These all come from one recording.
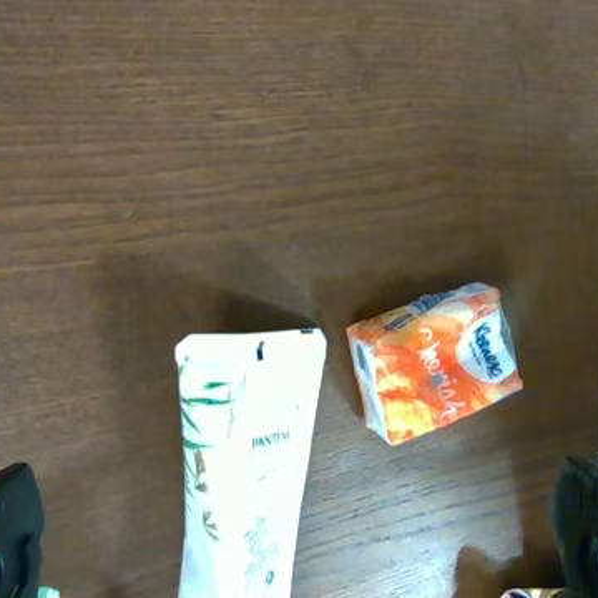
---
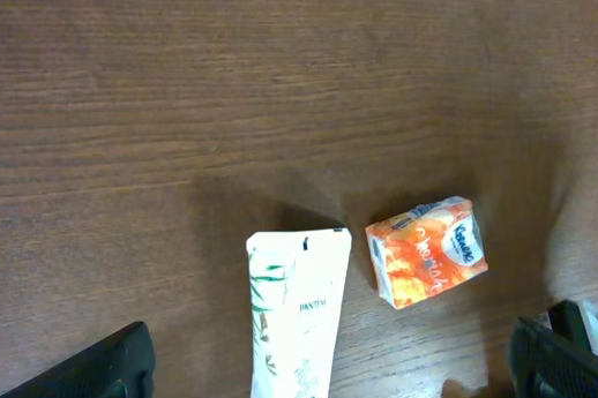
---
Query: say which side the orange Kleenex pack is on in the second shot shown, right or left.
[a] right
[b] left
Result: a
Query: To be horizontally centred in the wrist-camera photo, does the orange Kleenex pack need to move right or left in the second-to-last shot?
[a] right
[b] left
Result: b
